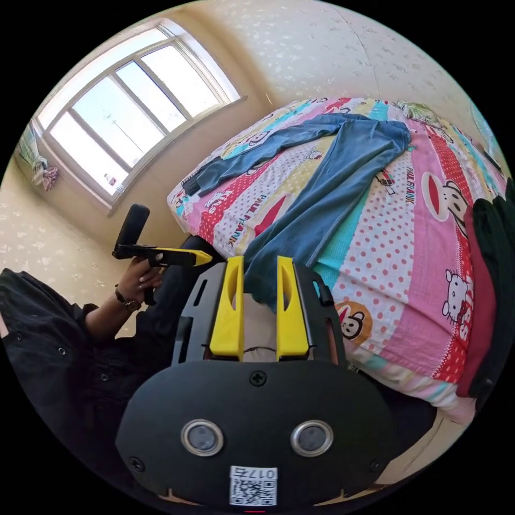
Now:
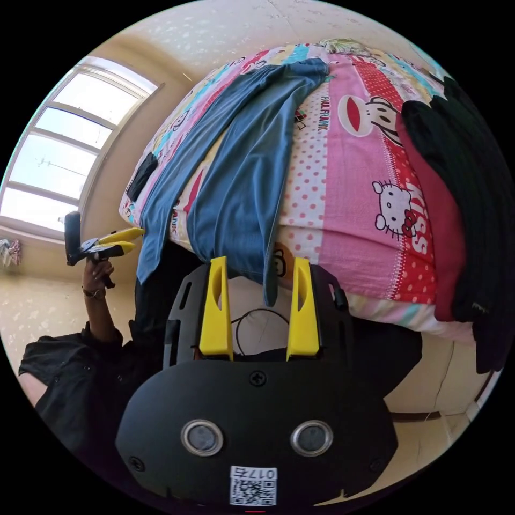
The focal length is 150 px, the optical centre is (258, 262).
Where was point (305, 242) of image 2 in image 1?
[387, 312]
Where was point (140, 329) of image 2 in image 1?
[150, 328]
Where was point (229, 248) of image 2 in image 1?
hidden
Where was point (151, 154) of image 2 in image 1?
[219, 158]
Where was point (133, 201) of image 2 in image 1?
[188, 194]
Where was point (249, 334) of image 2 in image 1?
hidden
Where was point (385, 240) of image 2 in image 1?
[445, 325]
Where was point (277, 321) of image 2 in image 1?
hidden
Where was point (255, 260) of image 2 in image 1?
hidden
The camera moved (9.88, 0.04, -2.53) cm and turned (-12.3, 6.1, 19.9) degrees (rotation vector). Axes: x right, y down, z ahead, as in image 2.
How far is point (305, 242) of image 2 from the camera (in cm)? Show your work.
In image 1: (387, 312)
Lens distortion: too large to triangulate
Depth ≈ 19.8 cm
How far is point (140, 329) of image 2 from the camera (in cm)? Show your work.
In image 1: (150, 328)
Lens distortion: too large to triangulate
Depth ≈ 33.1 cm
